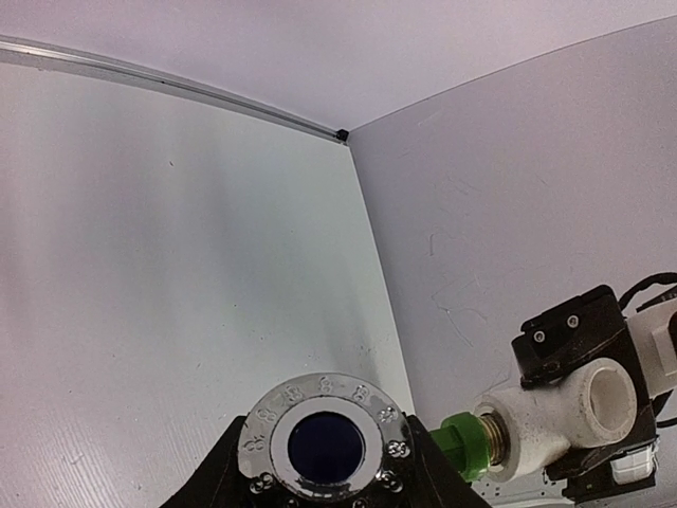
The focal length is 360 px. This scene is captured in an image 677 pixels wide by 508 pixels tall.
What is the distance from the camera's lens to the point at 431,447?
7.4 cm

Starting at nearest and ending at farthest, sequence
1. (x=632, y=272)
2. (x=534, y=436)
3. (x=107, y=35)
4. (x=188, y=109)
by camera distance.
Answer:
(x=534, y=436) < (x=107, y=35) < (x=188, y=109) < (x=632, y=272)

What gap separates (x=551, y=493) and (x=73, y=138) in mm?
744

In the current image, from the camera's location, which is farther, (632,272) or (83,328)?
(632,272)

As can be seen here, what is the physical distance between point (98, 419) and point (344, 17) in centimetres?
52.9

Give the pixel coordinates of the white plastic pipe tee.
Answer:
[561, 413]

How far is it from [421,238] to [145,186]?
55.9cm

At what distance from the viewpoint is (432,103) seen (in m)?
0.710

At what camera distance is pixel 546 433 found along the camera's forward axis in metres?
0.105

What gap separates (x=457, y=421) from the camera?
0.113 meters

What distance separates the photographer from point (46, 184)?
25.3cm

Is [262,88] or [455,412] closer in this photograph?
[262,88]

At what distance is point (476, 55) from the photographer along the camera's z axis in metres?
0.561

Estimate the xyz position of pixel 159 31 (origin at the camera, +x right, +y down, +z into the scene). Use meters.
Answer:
(-0.200, -0.254, 0.338)

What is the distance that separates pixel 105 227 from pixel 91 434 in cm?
19.1

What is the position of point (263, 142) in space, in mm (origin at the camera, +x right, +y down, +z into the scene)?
(-102, -163, 537)

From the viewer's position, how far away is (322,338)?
0.536 metres

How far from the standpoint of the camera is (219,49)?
0.411 m
